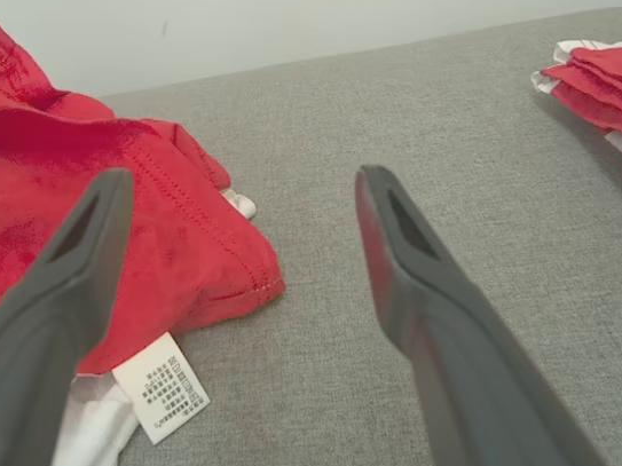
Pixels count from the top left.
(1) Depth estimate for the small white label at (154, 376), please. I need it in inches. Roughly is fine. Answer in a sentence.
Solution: From the viewpoint of this photo, the small white label at (154, 376) is 8 in away.
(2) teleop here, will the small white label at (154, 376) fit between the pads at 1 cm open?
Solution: nope
